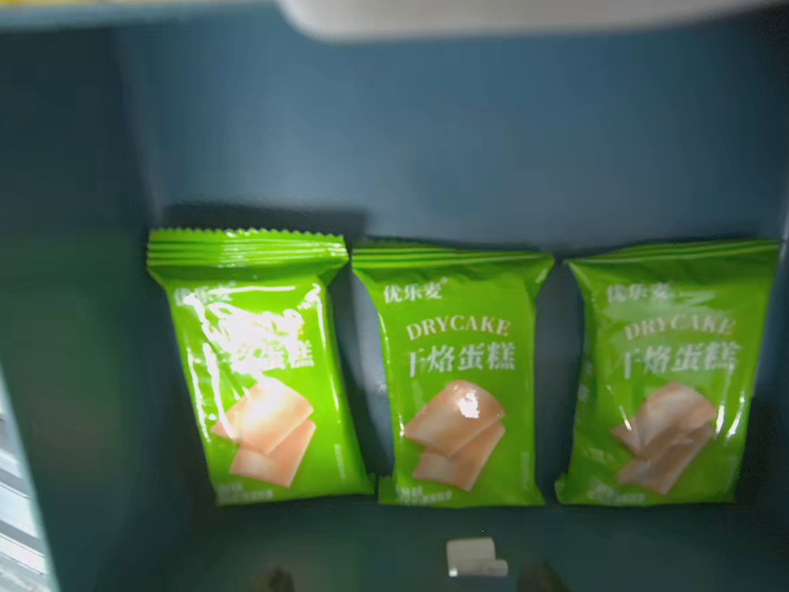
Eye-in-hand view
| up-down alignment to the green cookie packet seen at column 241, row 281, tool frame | 2.1 cm up |
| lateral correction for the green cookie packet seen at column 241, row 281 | 7.0 cm to the left |
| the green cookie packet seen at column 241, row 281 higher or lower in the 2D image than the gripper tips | higher |
